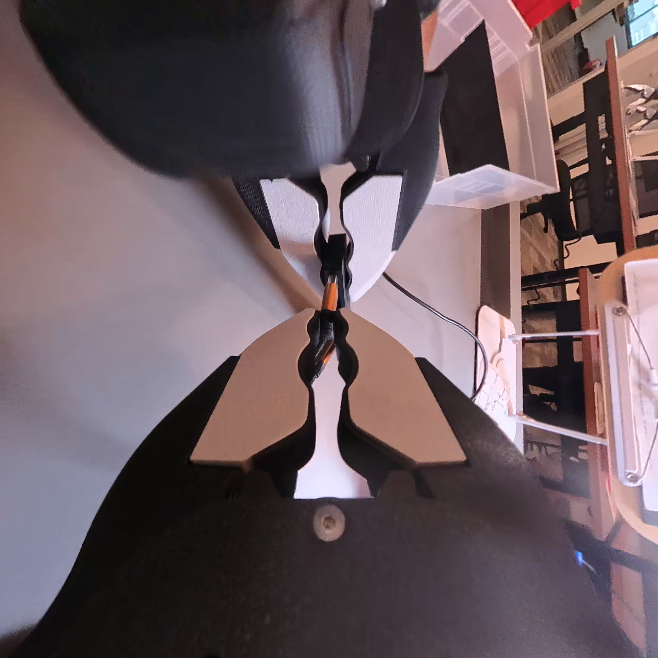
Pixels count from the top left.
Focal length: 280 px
<question>how far away is the point at 372,260 from the camera in this shot</question>
<answer>0.155 m.</answer>
<question>How far are the point at 467,278 and the point at 372,260 from each other?</question>
<answer>0.345 m.</answer>
<question>Find the depth of the point at 45,187.</question>
<answer>0.140 m.</answer>
<question>Measured from the camera, is the point at 76,394 farther than the point at 547,316?</question>
<answer>No.</answer>
<question>Checking: how far is the point at 223,338 from the point at 45,187?</question>
<answer>0.117 m.</answer>
<question>The point at 328,569 or the point at 223,338, farther from camera?</question>
<answer>The point at 223,338.</answer>
